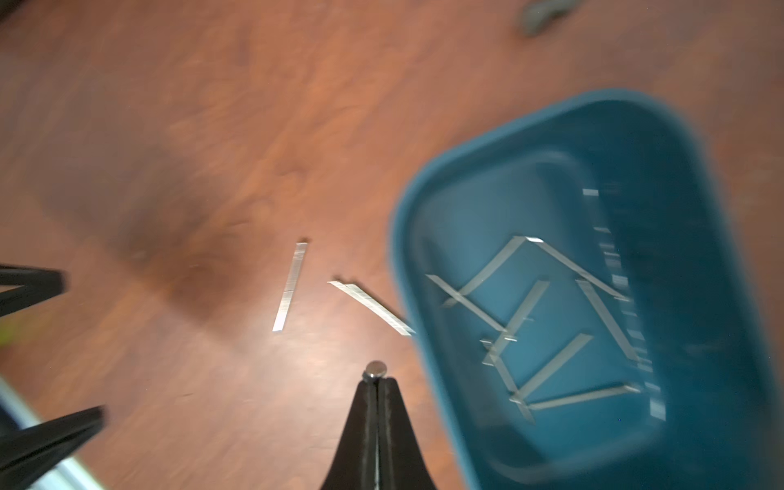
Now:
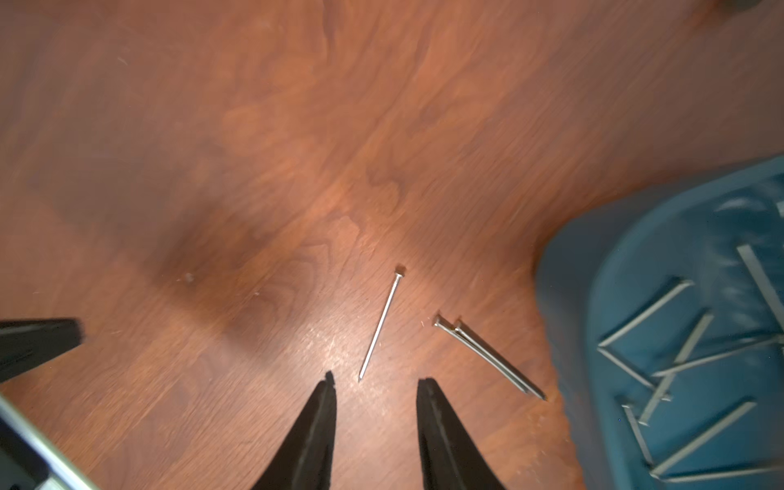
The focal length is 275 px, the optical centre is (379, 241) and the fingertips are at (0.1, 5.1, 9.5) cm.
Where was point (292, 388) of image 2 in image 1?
[224, 344]
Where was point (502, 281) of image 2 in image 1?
[383, 245]
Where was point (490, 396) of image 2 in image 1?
[384, 343]
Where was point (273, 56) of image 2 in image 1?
[203, 83]
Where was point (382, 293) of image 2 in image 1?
[291, 260]
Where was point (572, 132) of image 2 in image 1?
[426, 127]
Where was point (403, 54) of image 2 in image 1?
[297, 77]
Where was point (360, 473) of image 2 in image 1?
[282, 417]
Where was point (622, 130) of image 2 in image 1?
[463, 124]
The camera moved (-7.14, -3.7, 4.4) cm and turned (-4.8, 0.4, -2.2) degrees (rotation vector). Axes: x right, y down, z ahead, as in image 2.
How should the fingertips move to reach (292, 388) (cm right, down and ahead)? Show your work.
Same point in image 1: (224, 344)
Lens distortion: small
With the camera's turn undone = (224, 344) rotated by (4.8, -0.4, 2.2) degrees = (222, 313)
Disparity in y = 313 − 388 = -75 px
Pixels from centre = 313 − 241 = 72 px
Depth = (focal length × move down − pixels from centre × move ahead) / disparity = (275 × (-3.7) − 72 × 4.4) / (-75) = (-1017.5 − 316.8) / (-75) = -1334.3 / (-75) = 17.8 cm
Right of the camera ≈ -5.6 cm
Down from the camera ≈ 8.9 cm
Offset = (right, down, depth) − fingertips = (-5.6, 8.9, 17.8) − (0.1, 5.1, 9.5) = (-5.7, 3.8, 8.3) cm
Would the fingertips close on that exact spot? no
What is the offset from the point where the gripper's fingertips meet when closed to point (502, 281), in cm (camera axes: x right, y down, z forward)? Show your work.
Same point in image 1: (383, 245)
Lens distortion: small
With the camera's turn undone = (383, 245) rotated by (4.8, -0.4, 2.2) degrees = (381, 222)
Disparity in x = 381 − 502 = -121 px
Pixels from centre = 381 − 379 = 2 px
Depth = (focal length × move right − pixels from centre × move ahead) / disparity = (275 × (-7.14) − 2 × 4.4) / (-121) = (-1963.5 − 8.8) / (-121) = -1972.3 / (-121) = 16.3 cm
Right of the camera ≈ 7.3 cm
Down from the camera ≈ 2.2 cm
Offset = (right, down, depth) − fingertips = (7.3, 2.2, 16.3) − (0.1, 5.1, 9.5) = (7.2, -2.9, 6.8) cm
Would the fingertips close on that exact spot? no
